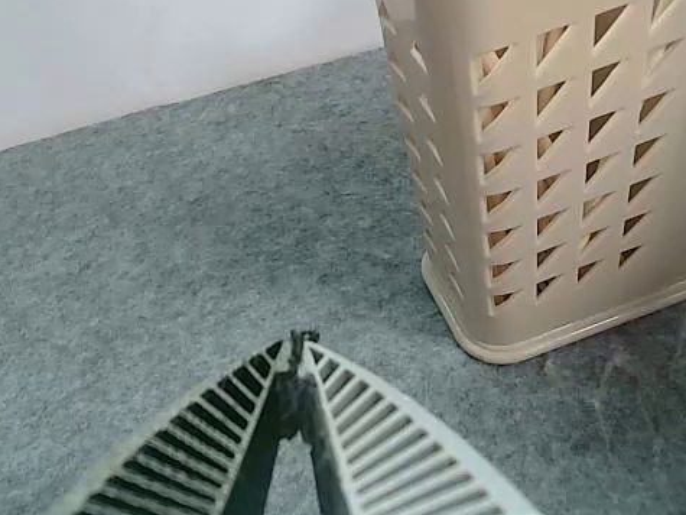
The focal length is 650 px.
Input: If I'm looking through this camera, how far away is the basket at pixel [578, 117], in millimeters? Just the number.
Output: 183
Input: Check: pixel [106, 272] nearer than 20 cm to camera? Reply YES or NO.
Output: NO
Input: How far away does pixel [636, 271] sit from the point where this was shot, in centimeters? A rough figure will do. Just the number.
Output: 24
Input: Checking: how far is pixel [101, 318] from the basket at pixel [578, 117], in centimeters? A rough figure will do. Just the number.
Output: 24
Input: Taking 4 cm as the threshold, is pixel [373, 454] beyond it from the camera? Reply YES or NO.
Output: YES
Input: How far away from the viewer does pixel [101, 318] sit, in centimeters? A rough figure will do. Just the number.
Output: 32
